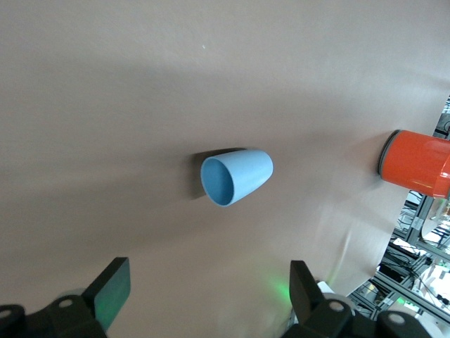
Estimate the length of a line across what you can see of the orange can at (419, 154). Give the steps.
Physical size ~ 17.0 cm
Edge pixels: (411, 189), (424, 135)
Size in the image = sqrt((424 - 411)**2 + (189 - 135)**2) = 56 px
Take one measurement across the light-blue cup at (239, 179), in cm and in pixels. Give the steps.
Physical size ~ 6.9 cm
Edge pixels: (227, 153), (247, 194)
Size in the image = sqrt((247 - 227)**2 + (194 - 153)**2) = 46 px
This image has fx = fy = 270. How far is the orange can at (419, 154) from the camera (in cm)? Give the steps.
Distance from the camera = focal length * physical size / size in the image = 270 * 17.0 / 56 = 82.0 cm
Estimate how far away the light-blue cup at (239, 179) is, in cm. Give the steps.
Distance from the camera = focal length * physical size / size in the image = 270 * 6.9 / 46 = 40.5 cm
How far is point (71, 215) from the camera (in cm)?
33.1
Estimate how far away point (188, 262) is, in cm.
49.0
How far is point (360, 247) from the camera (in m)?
1.091
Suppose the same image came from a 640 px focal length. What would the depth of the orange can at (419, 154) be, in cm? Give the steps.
Distance from the camera = focal length * physical size / size in the image = 640 * 17.0 / 56 = 194.3 cm
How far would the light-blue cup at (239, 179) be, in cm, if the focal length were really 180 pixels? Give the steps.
Distance from the camera = focal length * physical size / size in the image = 180 * 6.9 / 46 = 27.0 cm
